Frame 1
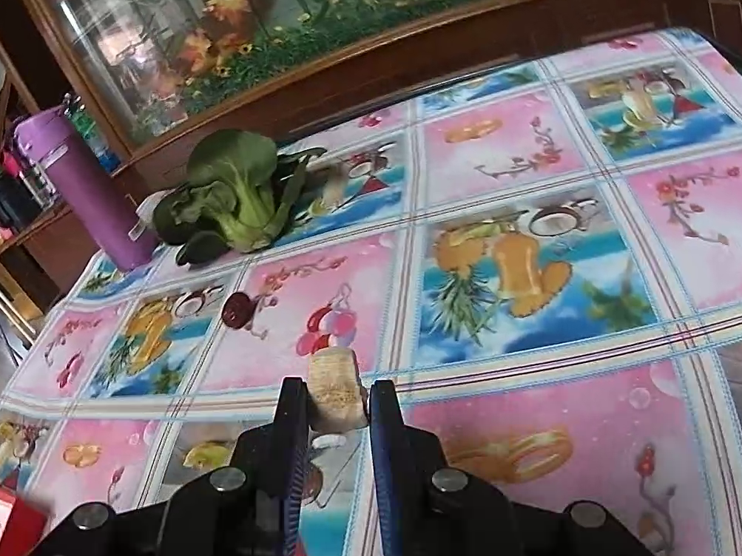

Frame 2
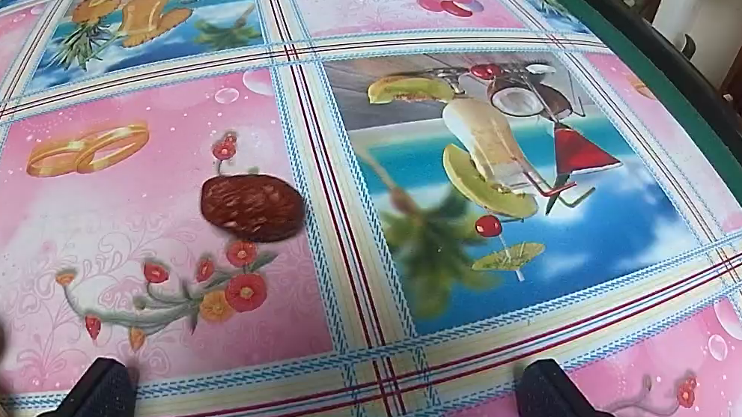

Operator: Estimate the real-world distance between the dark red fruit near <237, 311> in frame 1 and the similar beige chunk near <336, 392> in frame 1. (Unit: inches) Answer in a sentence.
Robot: The straight-line distance between the dark red fruit near <237, 311> in frame 1 and the similar beige chunk near <336, 392> in frame 1 is 8.3 in.
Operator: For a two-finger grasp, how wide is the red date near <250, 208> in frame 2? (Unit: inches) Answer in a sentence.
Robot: A gripper closing on the red date near <250, 208> in frame 2 needs an opening of about 1.4 in.
